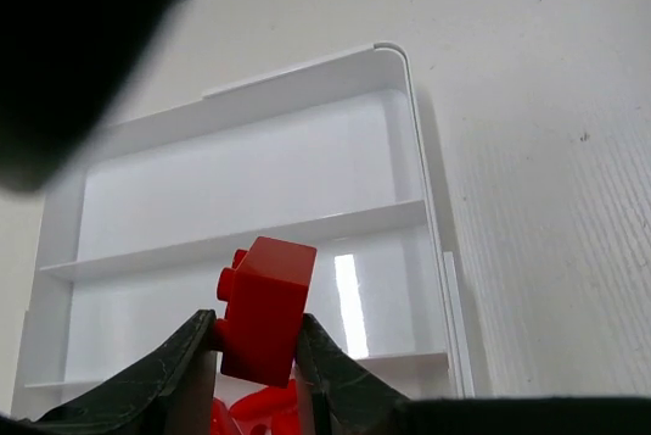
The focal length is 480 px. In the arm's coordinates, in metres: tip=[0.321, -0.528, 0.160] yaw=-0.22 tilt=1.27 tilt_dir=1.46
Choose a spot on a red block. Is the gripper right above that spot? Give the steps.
Red block: at (264, 288)
Where the gripper would land: (253, 315)
Error right in the picture ~ 0.016 m
Error up in the picture ~ -0.002 m
Picture right, in the arm's axes = (cos(yaw), sin(yaw)) = (cos(-0.22), sin(-0.22)) = (0.976, -0.218)
Picture up, in the arm's axes = (-sin(yaw), cos(yaw)) = (0.218, 0.976)
Move = error right * picture right + error up * picture up = 0.016 * (0.976, -0.218) + (-0.002) * (0.218, 0.976) = (0.015, -0.005) m
New position = tip + move = (0.321, -0.528) + (0.015, -0.005) = (0.336, -0.533) m
Length of the move = sqrt(0.015**2 + (-0.005)**2) = 0.016 m
Lined up (within 0.02 m)? 0.016 < 0.02, so yes
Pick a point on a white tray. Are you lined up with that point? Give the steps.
White tray: at (306, 154)
Where the gripper would land: (253, 315)
Error right in the picture ~ -0.016 m, after correcting for the viewing angle (in raw pixels, the point is right of the landing spot)
Error up in the picture ~ 0.144 m
Picture right, in the arm's axes = (cos(yaw), sin(yaw)) = (cos(-0.22), sin(-0.22)) = (0.976, -0.218)
Picture up, in the arm's axes = (-sin(yaw), cos(yaw)) = (0.218, 0.976)
Move = error right * picture right + error up * picture up = -0.016 * (0.976, -0.218) + 0.144 * (0.218, 0.976) = (0.016, 0.144) m
New position = tip + move = (0.321, -0.528) + (0.016, 0.144) = (0.337, -0.384) m
Length of the move = sqrt(0.016**2 + 0.144**2) = 0.145 m
Lined up (within 0.02 m)? 0.145 >= 0.02, so no
